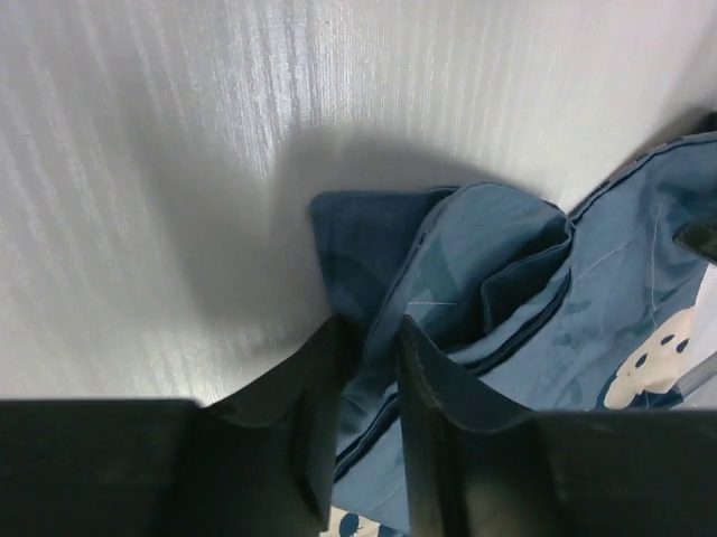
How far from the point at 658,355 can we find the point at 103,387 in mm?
443

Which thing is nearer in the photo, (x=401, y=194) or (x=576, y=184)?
(x=401, y=194)

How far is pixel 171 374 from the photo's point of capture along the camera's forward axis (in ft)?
0.387

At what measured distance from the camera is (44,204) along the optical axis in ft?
0.263

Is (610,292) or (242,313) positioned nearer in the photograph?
(242,313)

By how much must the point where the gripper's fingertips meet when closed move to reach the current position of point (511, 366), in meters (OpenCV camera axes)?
(0.061, 0.022, 0.033)

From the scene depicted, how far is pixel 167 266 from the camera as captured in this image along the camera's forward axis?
0.100 metres

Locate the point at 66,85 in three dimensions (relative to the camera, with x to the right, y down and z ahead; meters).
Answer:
(-0.050, -0.031, 0.073)

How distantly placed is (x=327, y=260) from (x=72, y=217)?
0.062 meters

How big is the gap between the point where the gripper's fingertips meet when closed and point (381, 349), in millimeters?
16

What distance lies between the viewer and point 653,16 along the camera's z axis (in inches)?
5.60

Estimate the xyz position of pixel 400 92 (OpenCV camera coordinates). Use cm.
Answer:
(0.9, -4.3, 10.7)

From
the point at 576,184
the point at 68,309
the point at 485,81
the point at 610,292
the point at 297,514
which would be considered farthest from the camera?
the point at 610,292

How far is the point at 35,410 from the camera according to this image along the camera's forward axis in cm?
3.5

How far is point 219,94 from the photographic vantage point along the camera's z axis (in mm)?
86

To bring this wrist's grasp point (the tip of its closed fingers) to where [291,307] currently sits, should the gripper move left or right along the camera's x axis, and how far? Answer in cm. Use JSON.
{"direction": "left", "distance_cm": 2.2}

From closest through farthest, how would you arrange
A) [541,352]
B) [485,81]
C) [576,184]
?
[485,81] < [576,184] < [541,352]

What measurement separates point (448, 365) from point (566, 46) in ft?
0.333

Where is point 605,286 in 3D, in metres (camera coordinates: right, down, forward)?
(0.137, 0.010, 0.247)

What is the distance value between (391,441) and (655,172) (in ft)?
0.565

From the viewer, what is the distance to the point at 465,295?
0.166 m

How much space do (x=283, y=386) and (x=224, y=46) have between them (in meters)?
0.066

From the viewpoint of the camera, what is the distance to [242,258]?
11.0 cm

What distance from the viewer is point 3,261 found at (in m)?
0.082

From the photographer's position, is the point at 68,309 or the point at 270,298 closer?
the point at 68,309

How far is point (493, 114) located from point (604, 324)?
0.208m

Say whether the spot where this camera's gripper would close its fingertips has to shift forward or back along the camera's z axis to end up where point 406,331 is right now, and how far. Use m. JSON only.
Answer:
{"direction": "back", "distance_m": 0.023}
